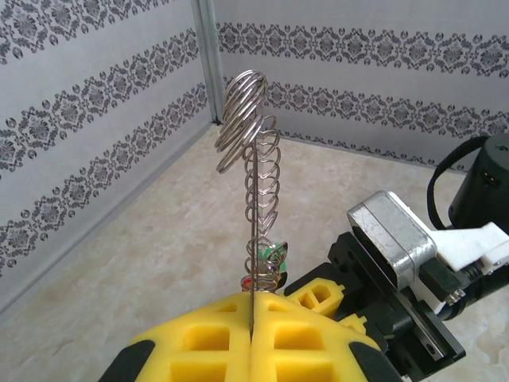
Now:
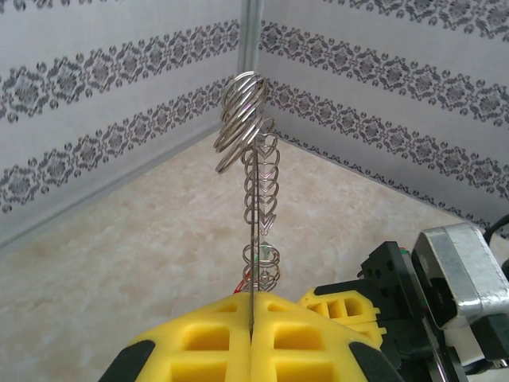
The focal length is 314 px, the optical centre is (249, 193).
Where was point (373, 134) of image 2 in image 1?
[349, 109]
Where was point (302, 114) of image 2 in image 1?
[277, 104]
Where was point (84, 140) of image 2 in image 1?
[70, 181]
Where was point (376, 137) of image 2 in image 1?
[353, 110]
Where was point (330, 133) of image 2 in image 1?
[308, 116]
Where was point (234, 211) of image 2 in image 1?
[229, 215]
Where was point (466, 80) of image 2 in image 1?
[425, 37]
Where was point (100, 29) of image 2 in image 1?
[59, 71]
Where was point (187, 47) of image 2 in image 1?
[148, 67]
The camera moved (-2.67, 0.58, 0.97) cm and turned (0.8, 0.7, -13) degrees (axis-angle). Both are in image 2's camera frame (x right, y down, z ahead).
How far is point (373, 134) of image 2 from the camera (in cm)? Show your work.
Match in image 1: (349, 109)
Lens distortion: small
Without the rotation = (349, 109) rotated by (-0.8, -0.7, 13) degrees = (360, 138)
Parallax in x = 360 − 373 = -13 px
Pixels from centre = 360 − 249 = 111 px
Depth = (focal length × move right − pixels from centre × move ahead) / parallax = (314 × (-2.67) − 111 × 0.97) / (-13) = (-838.38 − 107.67) / (-13) = -946.05 / (-13) = 72.8 cm
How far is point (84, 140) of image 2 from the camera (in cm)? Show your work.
Match in image 1: (70, 181)
Lens distortion: small
Without the rotation = (70, 181) rotated by (-0.8, -0.7, 13) degrees = (72, 145)
Parallax in x = 72 − 84 = -12 px
Pixels from centre = 72 − 249 = -177 px
Depth = (focal length × move right − pixels from centre × move ahead) / parallax = (314 × (-2.67) − (-177) × 0.97) / (-12) = (-838.38 − (-171.69)) / (-12) = -666.69 / (-12) = 55.6 cm
